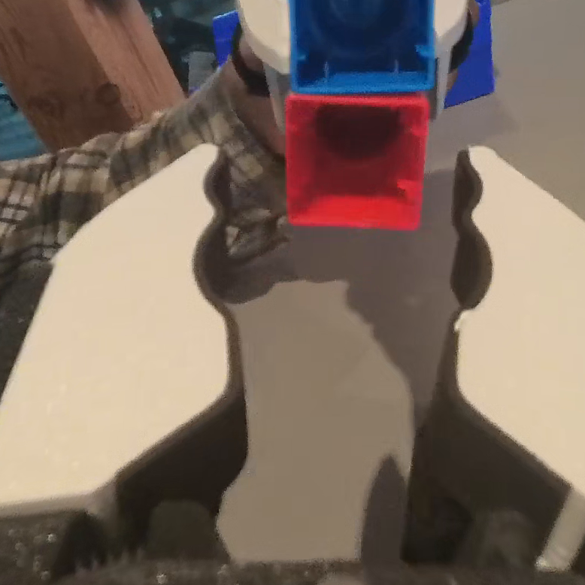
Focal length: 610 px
Q1. What depth would a depth sensor at the camera report for the spot at pixel (522, 165) (centimetres)? Roughly is fine.
A1. About 45 cm

Q2. Depth check: which is nearer the camera, the spot at pixel (562, 546) or the spot at pixel (410, 109)?
A2. The spot at pixel (562, 546)

Q3. What distance is the spot at pixel (565, 385) from the camera at (centimetres)? Roughly is fine.
A3. About 7 cm

Q4. For this image, determine the depth of the spot at pixel (409, 194). Use centimetres. Roughly is fine.
A4. About 14 cm

